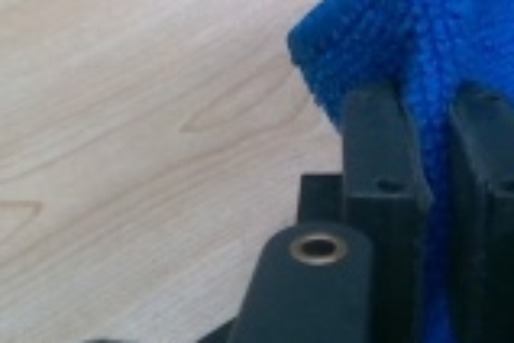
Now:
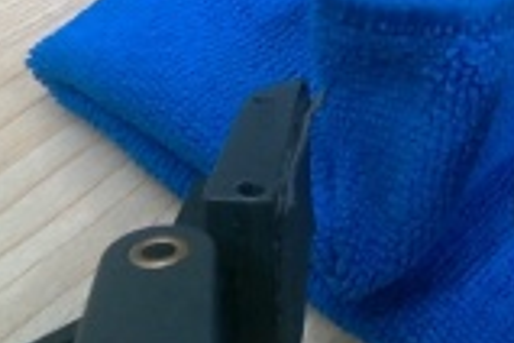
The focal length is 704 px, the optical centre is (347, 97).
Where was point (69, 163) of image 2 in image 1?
out of view
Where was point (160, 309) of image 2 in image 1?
on the gripper
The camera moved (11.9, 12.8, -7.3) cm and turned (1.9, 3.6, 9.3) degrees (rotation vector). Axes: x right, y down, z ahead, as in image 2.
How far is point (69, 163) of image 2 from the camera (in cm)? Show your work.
In image 1: out of view, so can't triangulate
Depth ≈ 15.8 cm
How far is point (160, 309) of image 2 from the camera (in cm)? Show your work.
In image 1: it moves with the camera, so can't triangulate
Depth ≈ 6.2 cm
